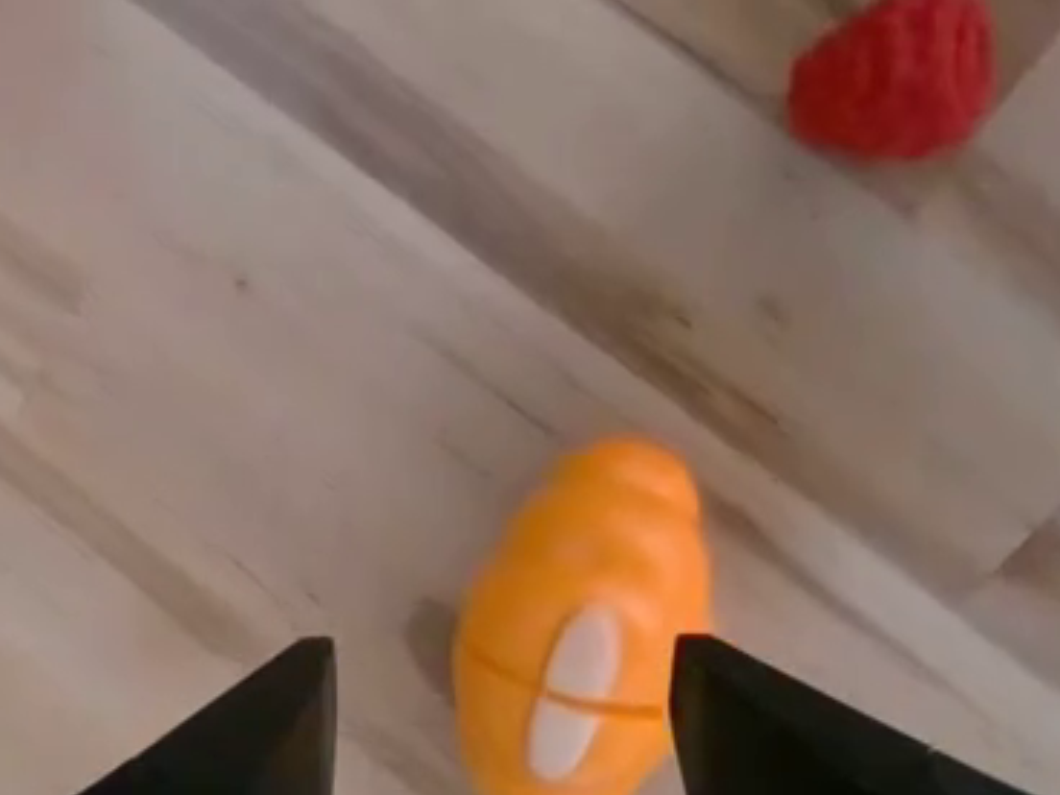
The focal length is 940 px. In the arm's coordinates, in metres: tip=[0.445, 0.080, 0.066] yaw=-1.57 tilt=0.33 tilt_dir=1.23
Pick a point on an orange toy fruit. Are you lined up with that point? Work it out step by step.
Orange toy fruit: at (591, 589)
Going straight down, the gripper lands at: (575, 571)
Error right in the image ≈ 0.003 m
Error up in the image ≈ -0.002 m
Image right, in the arm's axes = (cos(yaw), sin(yaw)) = (cos(-1.57), sin(-1.57)) = (0.001, -1.000)
Image up, in the arm's axes = (-sin(yaw), cos(yaw)) = (1.000, 0.001)
Move = error right · image right + error up · image up = 0.003 · (0.001, -1.000) + (-0.002) · (1.000, 0.001) = (-0.002, -0.003) m
Target = tip + move = (0.445, 0.080) + (-0.002, -0.003) = (0.443, 0.077) m
Length of the move = √((-0.002)² + (-0.003)²) = 0.004 m
Lined up (within 0.02 m)? 0.004 < 0.02, so yes
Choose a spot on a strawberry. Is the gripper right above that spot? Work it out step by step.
Strawberry: at (891, 79)
Going straight down, the gripper lands at: (575, 571)
Error right in the image ≈ 0.039 m
Error up in the image ≈ 0.072 m
Image right, in the arm's axes = (cos(yaw), sin(yaw)) = (cos(-1.57), sin(-1.57)) = (0.001, -1.000)
Image up, in the arm's axes = (-sin(yaw), cos(yaw)) = (1.000, 0.001)
Move = error right · image right + error up · image up = 0.039 · (0.001, -1.000) + 0.072 · (1.000, 0.001) = (0.072, -0.039) m
Target = tip + move = (0.445, 0.080) + (0.072, -0.039) = (0.517, 0.041) m
Length of the move = √(0.072² + (-0.039)²) = 0.082 m
Lined up (within 0.02 m)? 0.082 ≥ 0.02, so no
